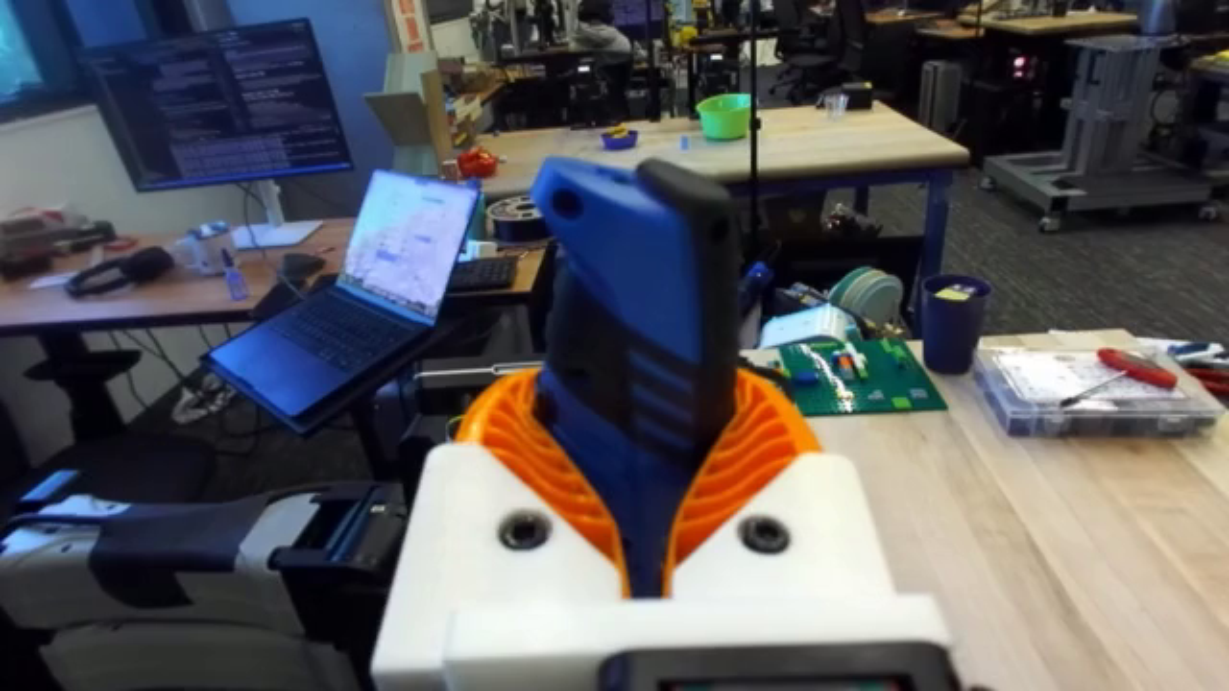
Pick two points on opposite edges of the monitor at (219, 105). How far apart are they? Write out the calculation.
True size ≈ 58.5 cm
Edges: (105, 119), (332, 93)
Size in pixels = √((332 − 105)² + (119 − 93)²) = 228 px
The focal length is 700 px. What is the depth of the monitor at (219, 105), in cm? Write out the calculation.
Depth = focal length × true size / size in pixels = 700 × 58.5 / 228 = 179.6 cm
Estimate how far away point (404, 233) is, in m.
1.126
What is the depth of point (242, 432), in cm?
238.5
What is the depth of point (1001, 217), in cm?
350.6
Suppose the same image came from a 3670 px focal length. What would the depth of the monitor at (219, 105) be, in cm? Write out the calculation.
Depth = focal length × true size / size in pixels = 3670 × 58.5 / 228 = 941.6 cm
